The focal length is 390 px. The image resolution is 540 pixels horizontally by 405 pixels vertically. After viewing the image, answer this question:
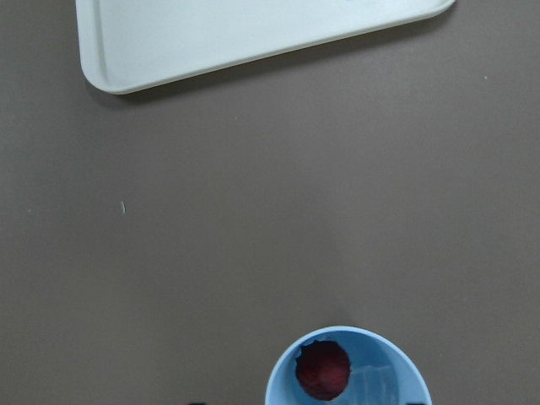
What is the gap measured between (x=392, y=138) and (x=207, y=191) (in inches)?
5.59

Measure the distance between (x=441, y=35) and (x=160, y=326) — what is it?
299 millimetres

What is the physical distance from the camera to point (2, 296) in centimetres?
30.5

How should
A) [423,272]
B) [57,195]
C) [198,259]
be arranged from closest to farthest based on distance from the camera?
[423,272]
[198,259]
[57,195]

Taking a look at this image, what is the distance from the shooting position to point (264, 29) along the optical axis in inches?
12.27

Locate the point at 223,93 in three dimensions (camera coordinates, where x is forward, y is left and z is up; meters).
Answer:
(0.309, 0.038, 0.086)

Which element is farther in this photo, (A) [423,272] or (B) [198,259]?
(B) [198,259]

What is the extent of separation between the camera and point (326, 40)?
299 mm

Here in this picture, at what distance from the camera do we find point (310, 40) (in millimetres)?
297

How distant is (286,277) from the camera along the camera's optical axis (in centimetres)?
27.6

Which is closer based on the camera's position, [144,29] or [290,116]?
[290,116]

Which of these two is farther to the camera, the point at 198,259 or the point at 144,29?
the point at 144,29

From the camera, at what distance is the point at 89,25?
333 mm

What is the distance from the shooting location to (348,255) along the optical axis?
27.3cm

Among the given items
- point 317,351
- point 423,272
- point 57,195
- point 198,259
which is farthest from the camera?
point 57,195

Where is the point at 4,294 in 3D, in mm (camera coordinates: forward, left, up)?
(305, 209, -74)

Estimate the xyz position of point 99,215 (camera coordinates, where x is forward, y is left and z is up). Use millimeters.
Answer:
(306, 135, -11)

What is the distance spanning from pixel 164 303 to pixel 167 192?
3.25 inches

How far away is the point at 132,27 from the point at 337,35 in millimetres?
173

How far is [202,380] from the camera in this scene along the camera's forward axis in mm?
272

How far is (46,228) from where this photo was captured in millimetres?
310

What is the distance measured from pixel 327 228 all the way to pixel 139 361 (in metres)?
0.17

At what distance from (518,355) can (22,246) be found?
366mm
